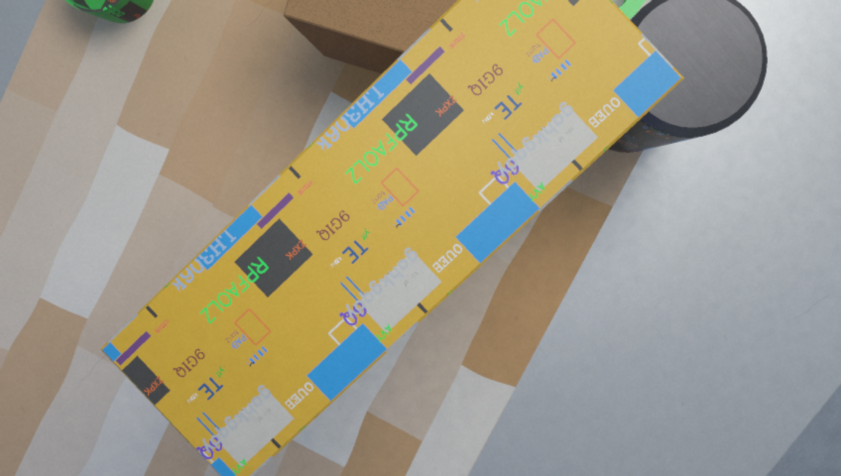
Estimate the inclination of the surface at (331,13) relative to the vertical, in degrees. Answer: 90
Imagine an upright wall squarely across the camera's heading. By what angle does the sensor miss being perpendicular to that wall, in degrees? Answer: 5
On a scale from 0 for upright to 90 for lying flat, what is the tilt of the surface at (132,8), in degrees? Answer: 3
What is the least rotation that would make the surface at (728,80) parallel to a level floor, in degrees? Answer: 0
